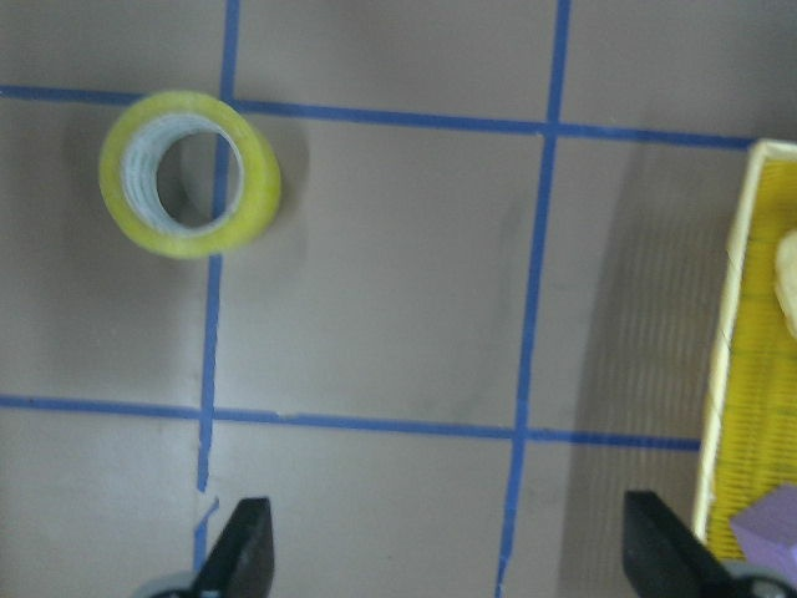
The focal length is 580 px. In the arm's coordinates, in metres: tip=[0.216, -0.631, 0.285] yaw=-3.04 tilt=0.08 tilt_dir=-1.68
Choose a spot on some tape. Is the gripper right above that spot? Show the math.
Tape: at (167, 117)
Going straight down, the gripper lands at: (414, 365)
Error right in the image ≈ -0.161 m
Error up in the image ≈ 0.176 m
Image right, in the arm's axes = (cos(yaw), sin(yaw)) = (cos(-3.04), sin(-3.04)) = (-0.995, -0.101)
Image up, in the arm's axes = (-sin(yaw), cos(yaw)) = (0.101, -0.995)
Move = error right * image right + error up * image up = -0.161 * (-0.995, -0.101) + 0.176 * (0.101, -0.995) = (0.178, -0.159) m
Target = tip + move = (0.216, -0.631) + (0.178, -0.159) = (0.394, -0.790) m
Distance to move = sqrt(0.178^2 + (-0.159)^2) = 0.239 m
Lined up (within 0.02 m)? 0.239 >= 0.02, so no
